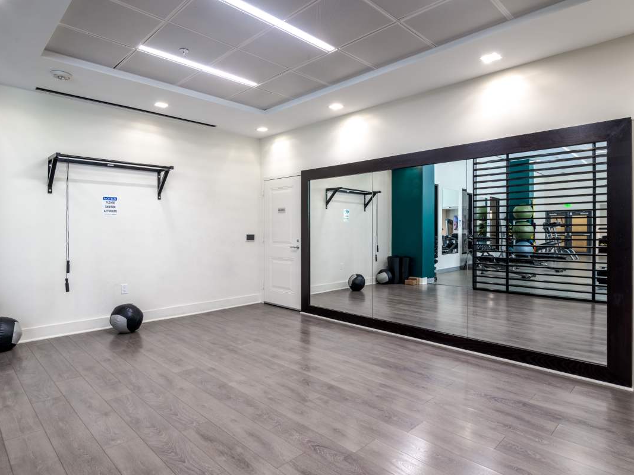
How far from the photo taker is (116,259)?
15.8 feet

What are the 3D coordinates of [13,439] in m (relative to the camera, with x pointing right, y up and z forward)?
(-1.83, -1.22, 2.22)

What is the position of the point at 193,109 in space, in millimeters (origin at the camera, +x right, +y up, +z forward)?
(-1617, 1675, 4812)

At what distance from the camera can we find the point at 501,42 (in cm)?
307

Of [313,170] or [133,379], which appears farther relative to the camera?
[313,170]

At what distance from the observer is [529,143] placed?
3.39 metres

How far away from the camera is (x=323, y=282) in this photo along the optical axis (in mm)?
5508

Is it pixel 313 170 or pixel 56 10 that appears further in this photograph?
pixel 313 170

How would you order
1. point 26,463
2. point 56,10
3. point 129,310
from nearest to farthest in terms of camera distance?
1. point 26,463
2. point 56,10
3. point 129,310

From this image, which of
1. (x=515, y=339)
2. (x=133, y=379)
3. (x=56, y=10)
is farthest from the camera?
(x=515, y=339)

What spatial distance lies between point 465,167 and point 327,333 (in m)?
2.49

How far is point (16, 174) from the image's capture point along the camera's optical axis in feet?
13.5

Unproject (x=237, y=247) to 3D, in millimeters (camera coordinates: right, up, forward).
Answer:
(-1312, -171, 6063)

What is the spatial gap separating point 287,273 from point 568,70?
4332mm

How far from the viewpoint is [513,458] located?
6.64 feet

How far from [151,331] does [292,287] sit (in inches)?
83.8

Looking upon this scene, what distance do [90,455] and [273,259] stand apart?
4241 mm

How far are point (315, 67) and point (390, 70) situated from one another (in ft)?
2.53

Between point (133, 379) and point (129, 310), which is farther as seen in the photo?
point (129, 310)

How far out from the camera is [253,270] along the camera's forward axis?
6.27 m

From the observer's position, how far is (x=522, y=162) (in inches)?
142

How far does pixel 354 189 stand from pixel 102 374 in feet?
11.6

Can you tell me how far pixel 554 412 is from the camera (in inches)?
100.0
